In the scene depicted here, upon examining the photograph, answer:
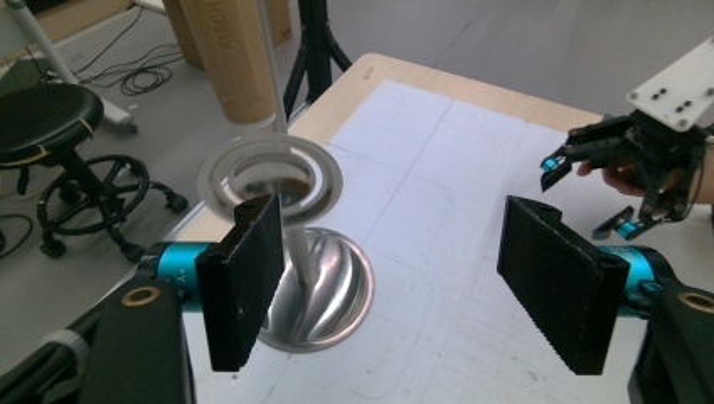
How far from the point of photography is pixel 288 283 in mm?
390

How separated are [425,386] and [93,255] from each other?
4.010 feet

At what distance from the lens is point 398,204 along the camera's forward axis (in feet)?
1.548

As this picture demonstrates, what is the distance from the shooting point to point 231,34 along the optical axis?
0.177 m

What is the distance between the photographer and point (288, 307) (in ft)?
1.237

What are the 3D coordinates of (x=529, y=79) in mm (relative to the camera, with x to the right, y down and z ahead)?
(838, -583, 1744)

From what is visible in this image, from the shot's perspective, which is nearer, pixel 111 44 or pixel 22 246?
pixel 22 246

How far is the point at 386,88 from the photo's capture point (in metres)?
0.626

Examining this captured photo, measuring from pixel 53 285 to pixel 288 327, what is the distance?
44.31 inches

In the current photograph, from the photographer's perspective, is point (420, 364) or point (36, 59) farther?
point (36, 59)

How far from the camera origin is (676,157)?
0.329 meters

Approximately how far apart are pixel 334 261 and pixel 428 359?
0.463 feet

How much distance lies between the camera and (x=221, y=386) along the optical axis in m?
0.336

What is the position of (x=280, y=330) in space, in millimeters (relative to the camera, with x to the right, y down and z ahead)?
(-75, 130, 364)

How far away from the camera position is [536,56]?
188.3 cm

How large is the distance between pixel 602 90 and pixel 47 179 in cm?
237.8

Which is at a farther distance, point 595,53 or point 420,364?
point 595,53

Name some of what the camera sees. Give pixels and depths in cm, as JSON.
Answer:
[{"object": "wooden handle", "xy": [238, 58], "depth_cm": 18.7}]
